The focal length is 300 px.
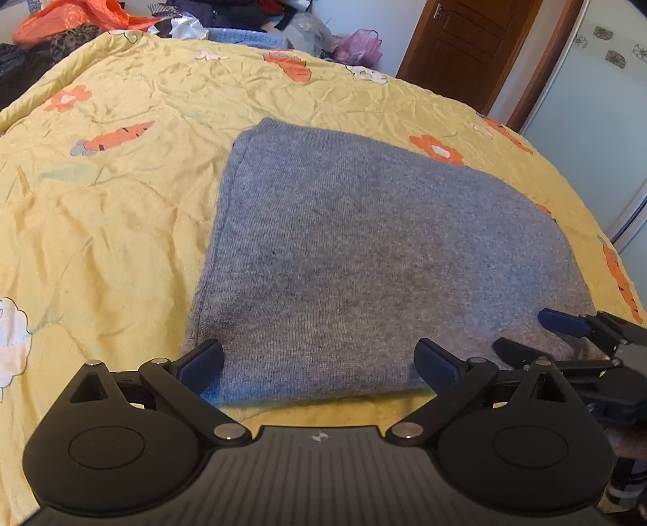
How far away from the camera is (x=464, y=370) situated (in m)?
0.093

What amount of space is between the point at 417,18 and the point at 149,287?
2.495 metres

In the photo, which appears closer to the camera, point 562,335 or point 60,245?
point 60,245

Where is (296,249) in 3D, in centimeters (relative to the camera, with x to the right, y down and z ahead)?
(-1.4, -1.2, 18.5)

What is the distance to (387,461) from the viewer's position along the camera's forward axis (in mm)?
50

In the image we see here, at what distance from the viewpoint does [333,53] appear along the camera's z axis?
1.631 m

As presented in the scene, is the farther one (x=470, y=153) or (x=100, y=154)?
(x=470, y=153)

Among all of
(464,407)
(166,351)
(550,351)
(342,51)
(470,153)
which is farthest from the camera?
(342,51)

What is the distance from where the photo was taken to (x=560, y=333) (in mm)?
207

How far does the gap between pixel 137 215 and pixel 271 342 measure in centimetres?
13.9

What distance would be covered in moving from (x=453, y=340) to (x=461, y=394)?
0.121 meters

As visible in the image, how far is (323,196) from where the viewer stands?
0.217m

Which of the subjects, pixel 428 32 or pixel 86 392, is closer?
pixel 86 392

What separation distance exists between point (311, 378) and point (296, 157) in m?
0.185

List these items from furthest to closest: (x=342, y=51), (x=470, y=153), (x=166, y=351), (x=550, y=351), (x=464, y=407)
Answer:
(x=342, y=51) → (x=470, y=153) → (x=550, y=351) → (x=166, y=351) → (x=464, y=407)

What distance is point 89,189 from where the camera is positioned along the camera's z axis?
19.2cm

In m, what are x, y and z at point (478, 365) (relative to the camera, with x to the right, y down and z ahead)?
(0.054, 0.033, 0.088)

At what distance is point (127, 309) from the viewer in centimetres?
14.9

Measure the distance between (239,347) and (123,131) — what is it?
0.273m

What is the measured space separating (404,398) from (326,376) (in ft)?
0.177

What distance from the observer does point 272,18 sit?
4.215 ft

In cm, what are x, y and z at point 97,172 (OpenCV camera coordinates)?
(-19.5, -8.5, 20.5)

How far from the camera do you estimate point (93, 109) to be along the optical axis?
0.883ft
